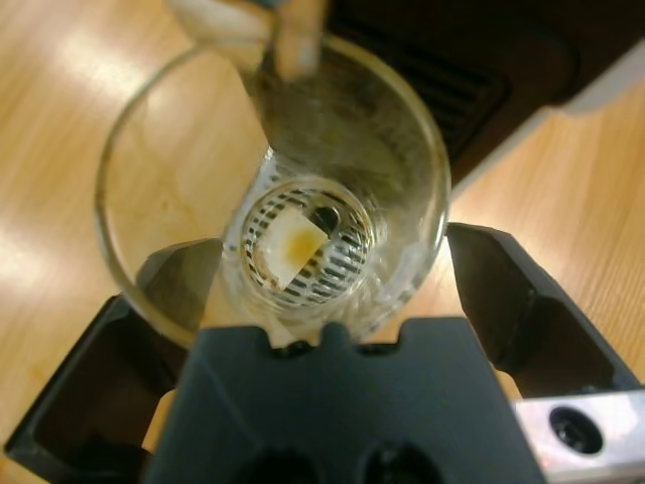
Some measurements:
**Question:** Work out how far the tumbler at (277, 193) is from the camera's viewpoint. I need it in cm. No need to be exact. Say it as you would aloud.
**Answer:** fourteen centimetres

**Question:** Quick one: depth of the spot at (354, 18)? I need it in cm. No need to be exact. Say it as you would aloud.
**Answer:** six centimetres

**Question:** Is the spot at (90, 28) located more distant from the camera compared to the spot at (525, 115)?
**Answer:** yes

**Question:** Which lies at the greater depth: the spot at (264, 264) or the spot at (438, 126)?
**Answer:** the spot at (264, 264)

